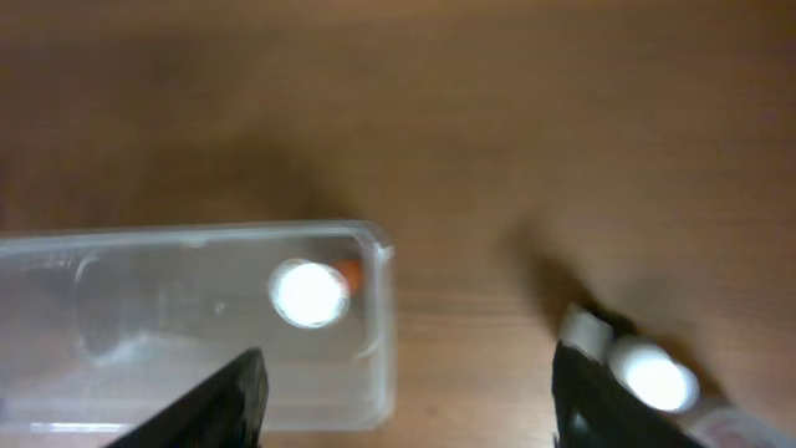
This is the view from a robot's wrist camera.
To be in line with the container seen at (133, 306), the fingertips should slide 9.6 inches to the left.
The forward distance from the fingertips along the approach axis to the container seen at (133, 306) is 9.2 inches.
To line up with the white cap seen at (307, 286), the gripper must shift left.
Along the gripper's pointing direction, the white cap seen at (307, 286) lies ahead of the fingertips by 4.3 inches.
